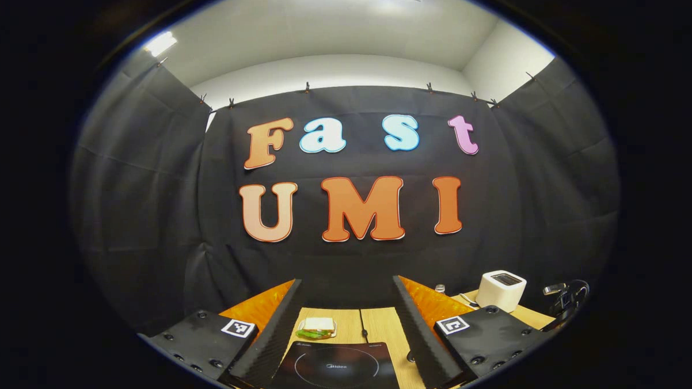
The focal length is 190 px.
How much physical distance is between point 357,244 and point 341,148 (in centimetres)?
51.0

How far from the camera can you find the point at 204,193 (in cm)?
80.4

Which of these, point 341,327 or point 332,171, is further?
point 332,171

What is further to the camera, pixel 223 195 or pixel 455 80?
pixel 455 80

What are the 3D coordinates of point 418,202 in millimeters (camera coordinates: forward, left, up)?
(777, -326, -38)

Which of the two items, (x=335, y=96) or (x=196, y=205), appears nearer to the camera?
(x=196, y=205)

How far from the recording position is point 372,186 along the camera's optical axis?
80.6 centimetres

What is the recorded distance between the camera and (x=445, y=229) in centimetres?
74.2

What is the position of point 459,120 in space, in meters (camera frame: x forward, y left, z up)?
(0.846, -0.667, 0.494)

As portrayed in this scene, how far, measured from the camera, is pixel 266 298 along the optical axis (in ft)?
0.32

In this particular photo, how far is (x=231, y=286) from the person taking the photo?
2.446ft

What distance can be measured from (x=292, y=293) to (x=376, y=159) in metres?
0.79

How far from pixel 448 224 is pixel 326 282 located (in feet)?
2.09

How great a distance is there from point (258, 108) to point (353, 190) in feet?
2.90

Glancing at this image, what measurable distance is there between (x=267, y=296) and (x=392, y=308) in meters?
0.80

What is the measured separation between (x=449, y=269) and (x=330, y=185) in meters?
0.73

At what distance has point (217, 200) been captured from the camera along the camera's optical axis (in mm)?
838

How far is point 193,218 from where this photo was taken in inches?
28.12

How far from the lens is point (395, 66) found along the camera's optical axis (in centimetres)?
157.1

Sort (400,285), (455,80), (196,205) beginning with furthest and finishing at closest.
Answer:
(455,80)
(196,205)
(400,285)

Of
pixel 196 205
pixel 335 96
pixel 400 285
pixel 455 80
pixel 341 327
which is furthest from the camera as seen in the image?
pixel 455 80

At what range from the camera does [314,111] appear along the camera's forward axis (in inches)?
36.76

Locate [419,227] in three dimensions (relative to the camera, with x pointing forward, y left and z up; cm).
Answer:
(75.8, -32.6, -16.5)
